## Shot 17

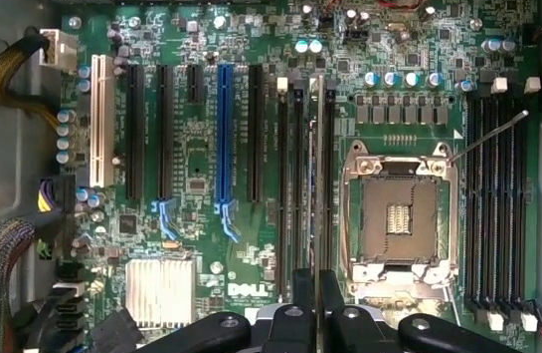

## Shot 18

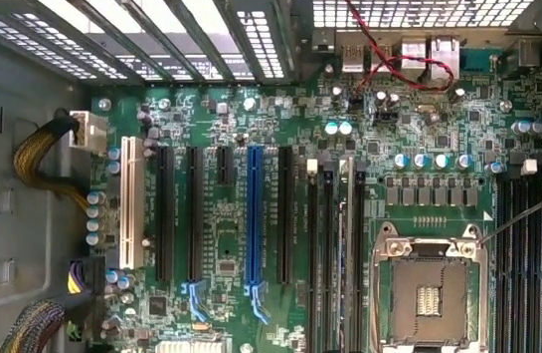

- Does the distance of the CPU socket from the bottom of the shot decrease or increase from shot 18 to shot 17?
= increase
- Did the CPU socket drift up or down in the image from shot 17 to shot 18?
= down
